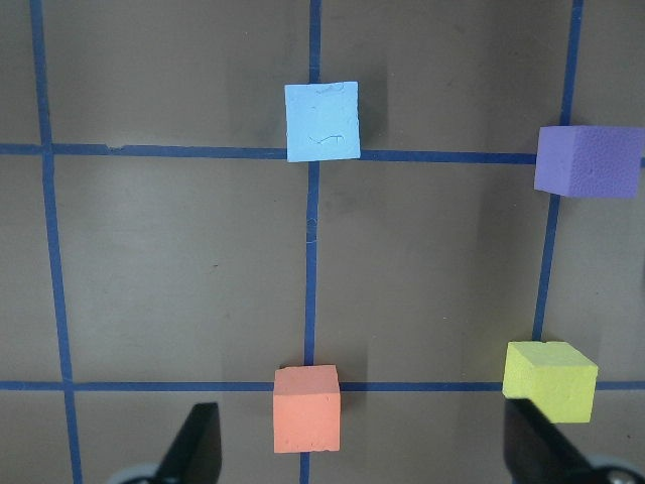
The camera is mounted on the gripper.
- In this picture, the top block at pixel <320, 110> is left of the gripper or right? Reply in plain English.
- Left, judging by the image.
- How far should I advance the hand so its fingertips are level with the purple cube at pixel <583, 160>? No need to be exact. Reply in plain English.
- About 24 cm.
- how far in front of the tool tip is the top block at pixel <320, 110>, along the approach
No need to be exact. Reply in plain English.
- Around 23 cm forward.
- Wrist camera view: which way, up or down, to aim the gripper at the purple cube at pixel <583, 160>? Reply in plain English.
- Should be up.
- How far is it from the fingertips to the yellow cube at pixel <549, 373>? No need to be exact. Reply in plain English.
- About 34 cm straight-line.
- Would you say the purple cube at pixel <583, 160> is left or right of the gripper? Reply in plain English.
- Should be right.
